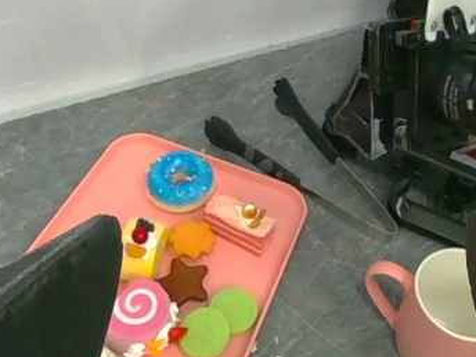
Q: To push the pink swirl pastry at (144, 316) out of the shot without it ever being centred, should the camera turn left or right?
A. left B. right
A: B
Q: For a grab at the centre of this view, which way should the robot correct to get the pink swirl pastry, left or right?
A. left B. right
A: A
